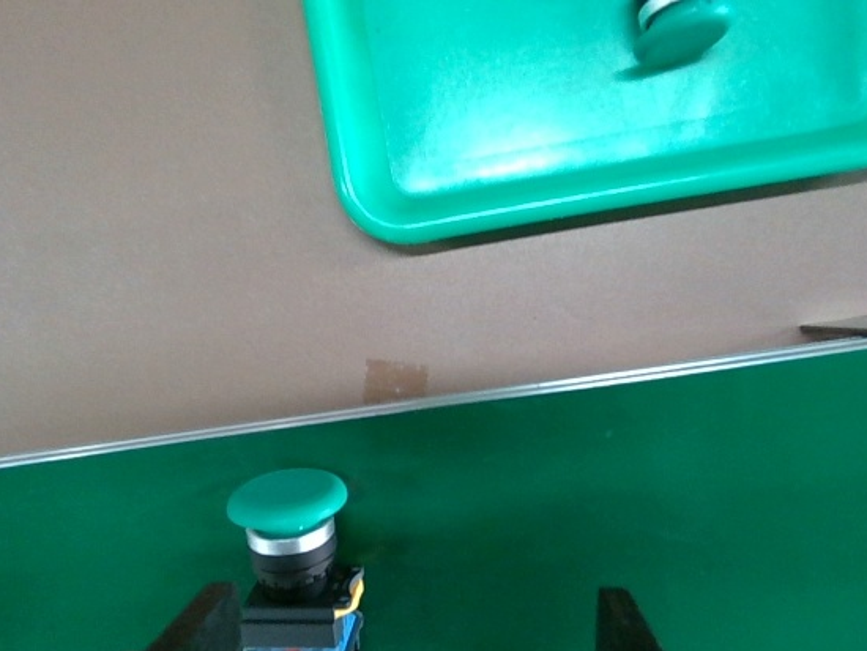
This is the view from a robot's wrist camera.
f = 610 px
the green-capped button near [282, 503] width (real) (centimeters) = 3.9
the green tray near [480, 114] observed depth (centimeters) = 26.9
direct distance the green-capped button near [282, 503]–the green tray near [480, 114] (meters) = 0.185
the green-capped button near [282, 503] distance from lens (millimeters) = 203
